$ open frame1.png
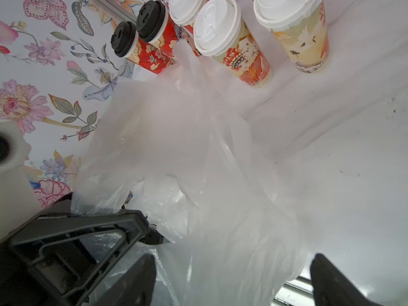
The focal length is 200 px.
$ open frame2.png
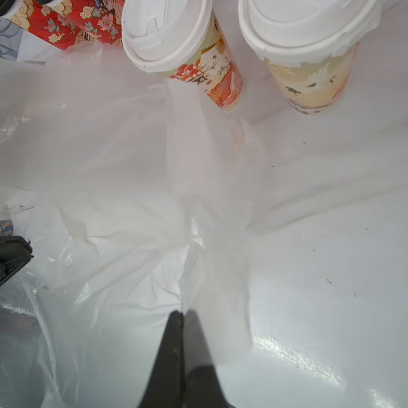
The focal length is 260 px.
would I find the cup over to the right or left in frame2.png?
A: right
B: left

A

